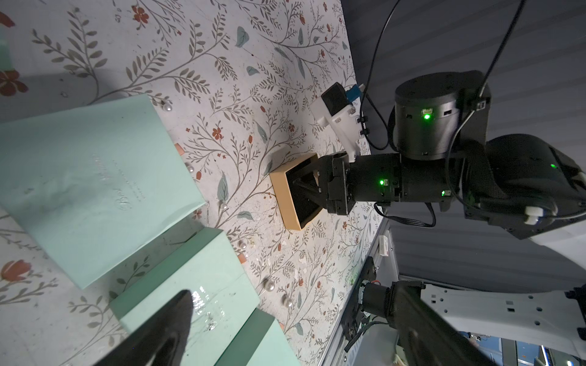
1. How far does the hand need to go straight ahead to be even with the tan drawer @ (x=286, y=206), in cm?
19.2
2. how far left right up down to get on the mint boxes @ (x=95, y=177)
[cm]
left: 12.5, then up: 3.2
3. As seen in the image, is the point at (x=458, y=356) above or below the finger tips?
below
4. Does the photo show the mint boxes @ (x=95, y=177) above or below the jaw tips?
above
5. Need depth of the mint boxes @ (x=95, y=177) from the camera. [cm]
13.0
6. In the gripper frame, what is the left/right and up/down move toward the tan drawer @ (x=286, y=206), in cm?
left: 0.8, then down: 7.7
